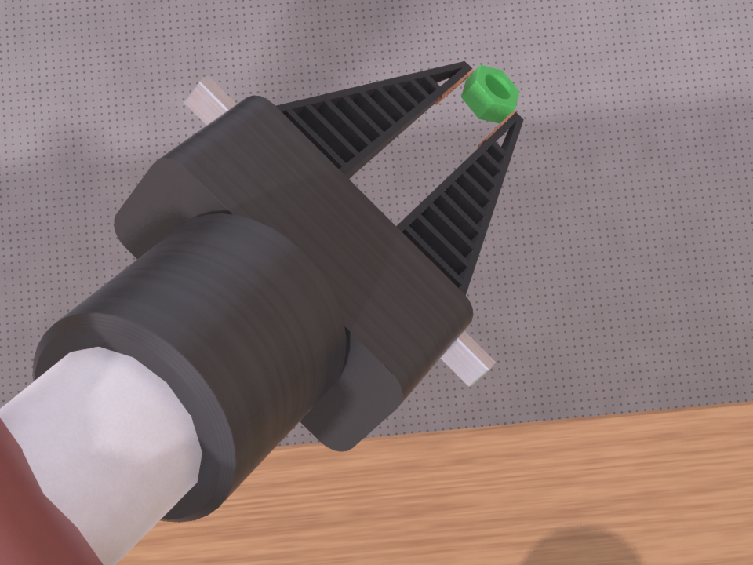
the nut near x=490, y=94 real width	0.02 metres
